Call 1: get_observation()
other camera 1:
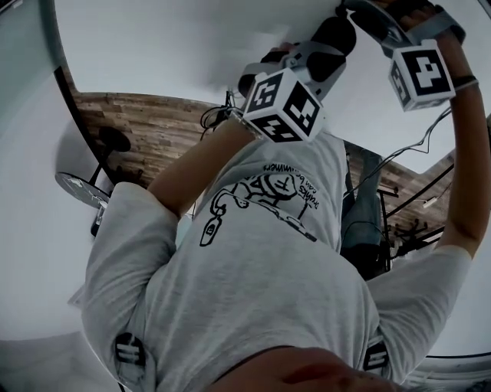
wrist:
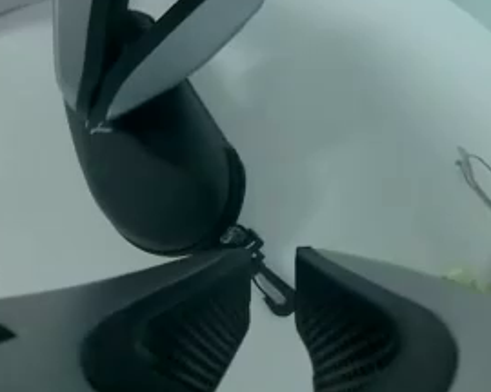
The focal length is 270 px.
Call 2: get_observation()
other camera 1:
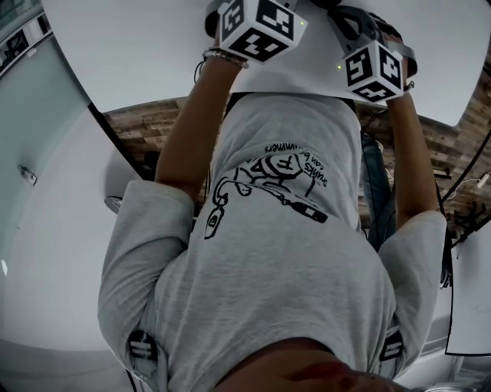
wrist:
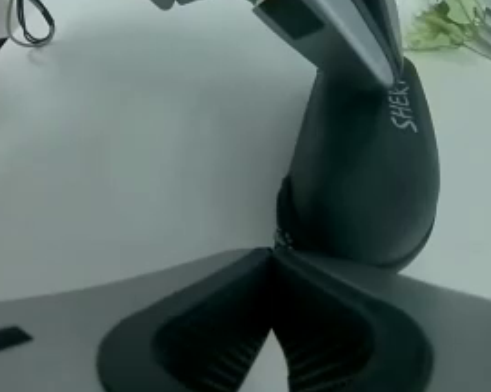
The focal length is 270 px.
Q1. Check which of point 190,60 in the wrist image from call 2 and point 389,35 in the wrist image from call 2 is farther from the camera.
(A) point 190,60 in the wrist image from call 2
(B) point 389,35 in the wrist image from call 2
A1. A

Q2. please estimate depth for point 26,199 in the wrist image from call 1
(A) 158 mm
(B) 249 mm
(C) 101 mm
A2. A

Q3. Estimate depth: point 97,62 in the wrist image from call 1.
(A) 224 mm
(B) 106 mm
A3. B

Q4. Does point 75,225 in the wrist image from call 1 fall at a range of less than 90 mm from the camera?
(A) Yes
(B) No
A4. B

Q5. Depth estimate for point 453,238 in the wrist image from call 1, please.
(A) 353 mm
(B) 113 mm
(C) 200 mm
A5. C

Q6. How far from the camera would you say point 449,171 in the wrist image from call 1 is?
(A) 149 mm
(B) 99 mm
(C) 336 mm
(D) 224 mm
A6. D

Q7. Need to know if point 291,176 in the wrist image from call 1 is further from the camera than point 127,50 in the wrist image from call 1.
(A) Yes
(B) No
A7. A

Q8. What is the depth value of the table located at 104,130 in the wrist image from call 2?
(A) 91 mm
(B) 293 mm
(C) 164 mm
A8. C

